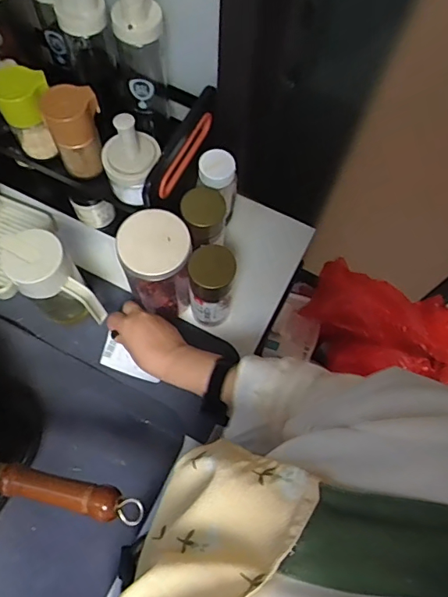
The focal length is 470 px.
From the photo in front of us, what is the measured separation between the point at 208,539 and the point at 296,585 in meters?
0.088

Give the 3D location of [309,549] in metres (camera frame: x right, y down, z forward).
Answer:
(0.047, 0.140, 0.260)

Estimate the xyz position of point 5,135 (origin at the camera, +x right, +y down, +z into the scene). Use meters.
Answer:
(-0.323, -0.242, 0.694)

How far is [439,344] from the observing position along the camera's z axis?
2.710ft

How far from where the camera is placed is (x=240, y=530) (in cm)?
30.8

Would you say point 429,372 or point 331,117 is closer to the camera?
point 429,372

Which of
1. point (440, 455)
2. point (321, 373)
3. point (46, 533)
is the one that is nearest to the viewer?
point (440, 455)

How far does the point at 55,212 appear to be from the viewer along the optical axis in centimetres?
81.8

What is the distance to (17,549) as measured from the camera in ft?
2.061

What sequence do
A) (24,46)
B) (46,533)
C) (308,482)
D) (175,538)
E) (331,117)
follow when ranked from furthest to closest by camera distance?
(331,117), (24,46), (46,533), (175,538), (308,482)

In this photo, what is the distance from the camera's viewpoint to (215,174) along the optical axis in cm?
68.8

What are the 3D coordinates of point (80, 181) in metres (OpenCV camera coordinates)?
(-0.211, -0.172, 0.690)

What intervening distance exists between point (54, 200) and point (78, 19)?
0.342m

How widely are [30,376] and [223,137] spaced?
0.464m

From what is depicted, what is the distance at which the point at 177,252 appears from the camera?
0.600m

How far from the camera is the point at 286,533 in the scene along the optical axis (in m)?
0.278

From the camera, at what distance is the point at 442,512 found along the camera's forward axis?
232 millimetres

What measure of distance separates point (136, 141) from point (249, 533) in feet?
1.581

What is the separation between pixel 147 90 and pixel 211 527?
1.809 ft

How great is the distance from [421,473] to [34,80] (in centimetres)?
61.1

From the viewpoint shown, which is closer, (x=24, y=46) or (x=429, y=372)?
(x=24, y=46)

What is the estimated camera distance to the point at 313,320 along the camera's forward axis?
962mm

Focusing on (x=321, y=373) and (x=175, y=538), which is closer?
(x=175, y=538)
